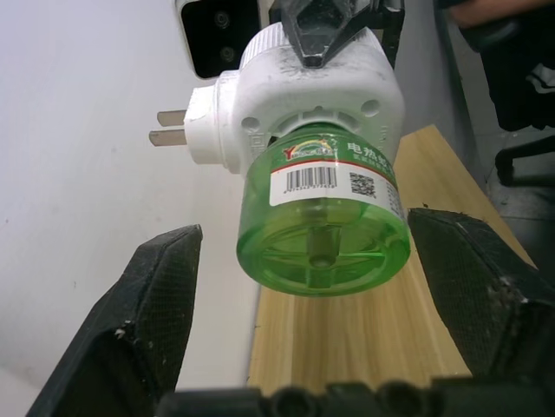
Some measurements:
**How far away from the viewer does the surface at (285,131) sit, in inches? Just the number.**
4.4

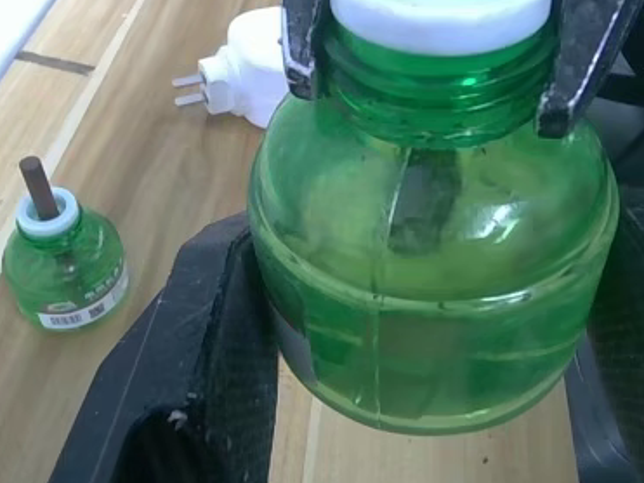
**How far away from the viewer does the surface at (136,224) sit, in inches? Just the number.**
12.6

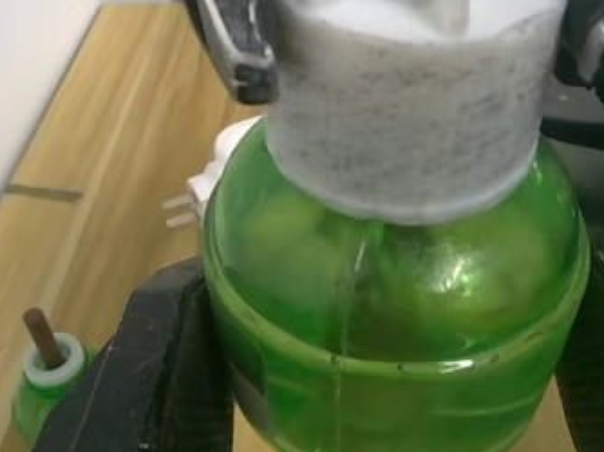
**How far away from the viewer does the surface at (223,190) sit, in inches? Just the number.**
3.0

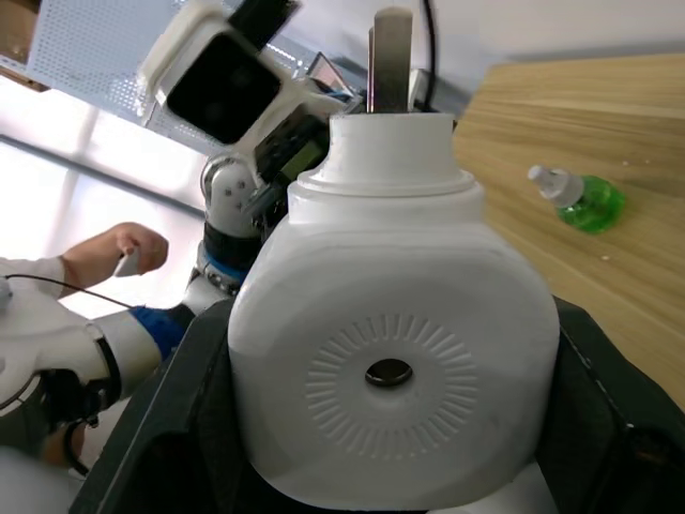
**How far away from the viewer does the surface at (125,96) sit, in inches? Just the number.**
45.0

